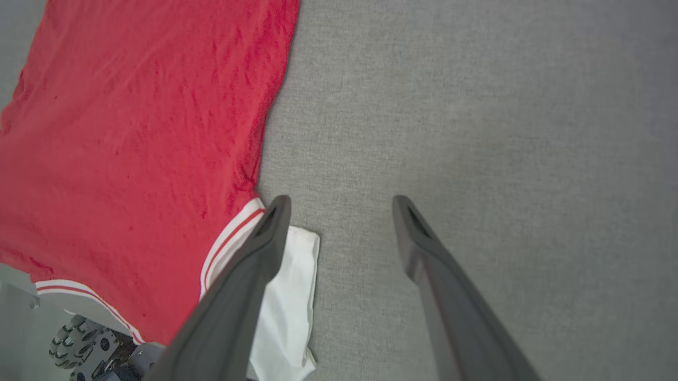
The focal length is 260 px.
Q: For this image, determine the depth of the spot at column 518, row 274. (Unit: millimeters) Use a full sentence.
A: Seen from the camera, the spot at column 518, row 274 lies at a depth of 172mm.
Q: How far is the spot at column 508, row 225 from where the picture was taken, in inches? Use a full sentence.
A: The camera is separated from the spot at column 508, row 225 by 6.9in.
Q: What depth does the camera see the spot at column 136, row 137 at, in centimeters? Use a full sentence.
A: Seen from the camera, the spot at column 136, row 137 lies at a depth of 23.6cm.
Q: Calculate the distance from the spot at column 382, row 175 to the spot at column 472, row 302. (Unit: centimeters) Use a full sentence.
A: Taking depth into account, the spot at column 382, row 175 and the spot at column 472, row 302 are 13.2cm apart.
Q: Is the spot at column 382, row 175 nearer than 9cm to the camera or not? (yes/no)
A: No
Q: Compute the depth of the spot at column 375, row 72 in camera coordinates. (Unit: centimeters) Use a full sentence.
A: From the viewpoint of this photo, the spot at column 375, row 72 is 19.7cm away.
